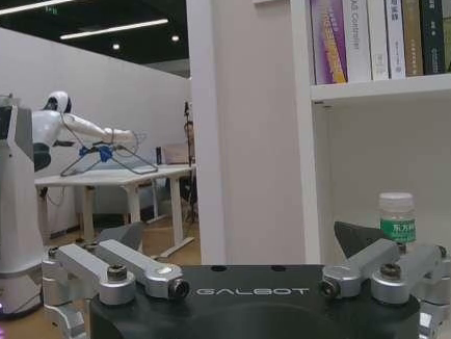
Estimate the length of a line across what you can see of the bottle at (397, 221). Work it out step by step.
Physical size: about 3.9 cm
Edge pixels: (380, 223), (414, 221)
Apparent size = sqrt((414 - 380)^2 + (223 - 221)^2) = 34 px
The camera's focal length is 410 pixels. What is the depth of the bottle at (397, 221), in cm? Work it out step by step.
Distance = focal length * physical size / apparent size = 410 * 3.9 / 34 = 47.0 cm
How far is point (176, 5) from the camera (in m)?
6.86
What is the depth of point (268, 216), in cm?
77.4
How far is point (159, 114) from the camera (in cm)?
591.5
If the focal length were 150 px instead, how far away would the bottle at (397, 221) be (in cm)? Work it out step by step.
Distance = focal length * physical size / apparent size = 150 * 3.9 / 34 = 17.2 cm
